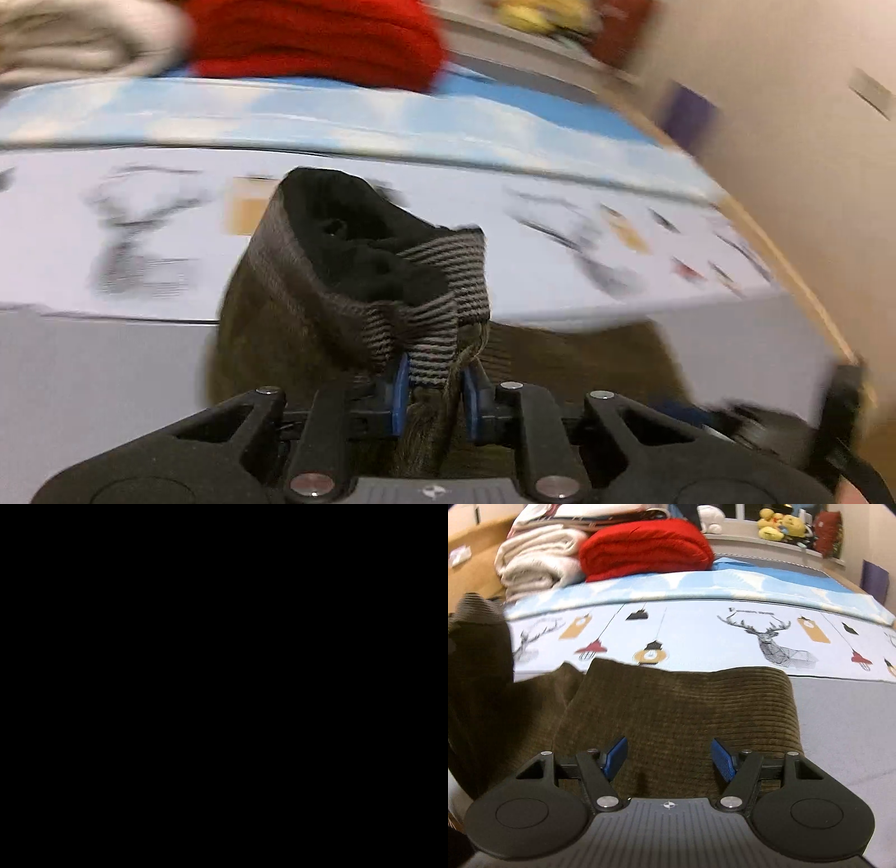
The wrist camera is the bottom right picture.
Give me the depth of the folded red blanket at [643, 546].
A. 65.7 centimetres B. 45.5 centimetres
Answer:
A
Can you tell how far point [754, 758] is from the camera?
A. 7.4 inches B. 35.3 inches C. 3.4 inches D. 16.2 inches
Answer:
C
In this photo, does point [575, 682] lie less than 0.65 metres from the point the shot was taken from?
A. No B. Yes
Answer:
B
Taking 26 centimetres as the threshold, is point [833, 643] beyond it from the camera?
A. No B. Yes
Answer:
B
